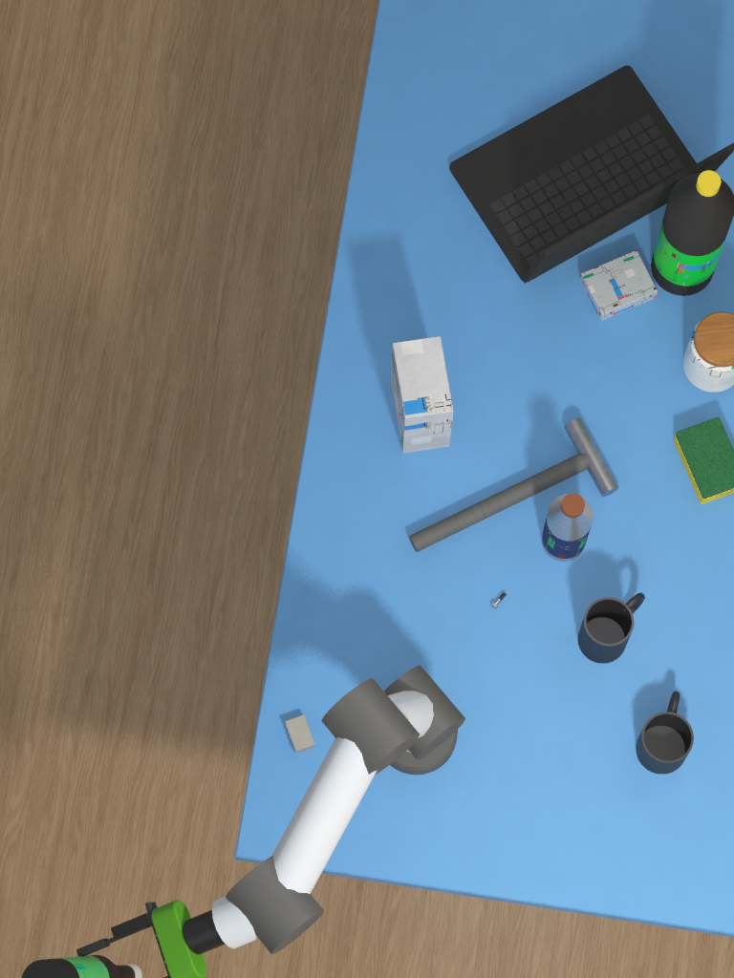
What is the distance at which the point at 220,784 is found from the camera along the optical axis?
4.441 metres

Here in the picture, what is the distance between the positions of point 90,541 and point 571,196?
1.011m

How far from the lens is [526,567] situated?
389.8 centimetres

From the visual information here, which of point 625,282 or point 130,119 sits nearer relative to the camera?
point 625,282

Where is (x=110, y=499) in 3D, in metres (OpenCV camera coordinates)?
(-0.405, 0.017, 4.566)

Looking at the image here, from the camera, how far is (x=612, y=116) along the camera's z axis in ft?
13.344

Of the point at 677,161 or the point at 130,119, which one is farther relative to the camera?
the point at 130,119

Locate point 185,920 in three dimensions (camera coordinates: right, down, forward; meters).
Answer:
(-0.222, 0.529, 3.553)

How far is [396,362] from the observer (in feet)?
12.494

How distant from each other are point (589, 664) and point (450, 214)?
0.667 m

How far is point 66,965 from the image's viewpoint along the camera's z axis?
11.505ft

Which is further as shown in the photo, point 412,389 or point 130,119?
point 130,119

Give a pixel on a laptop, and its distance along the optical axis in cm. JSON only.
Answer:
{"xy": [576, 173], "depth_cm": 404.2}

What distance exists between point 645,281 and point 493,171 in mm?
267

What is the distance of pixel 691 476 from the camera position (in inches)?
154.10

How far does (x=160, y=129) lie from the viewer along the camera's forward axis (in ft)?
15.555

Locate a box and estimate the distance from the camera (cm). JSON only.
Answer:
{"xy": [421, 394], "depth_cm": 379.5}

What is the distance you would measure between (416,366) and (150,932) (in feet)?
3.555

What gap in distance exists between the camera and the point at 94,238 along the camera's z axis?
4688mm
